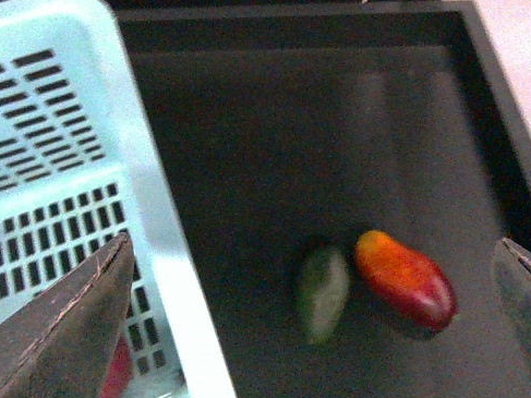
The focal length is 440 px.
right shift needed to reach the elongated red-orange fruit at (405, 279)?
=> Yep
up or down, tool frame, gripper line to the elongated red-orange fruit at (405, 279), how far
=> Down: 10.6 in
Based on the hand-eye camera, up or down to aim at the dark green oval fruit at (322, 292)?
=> Down
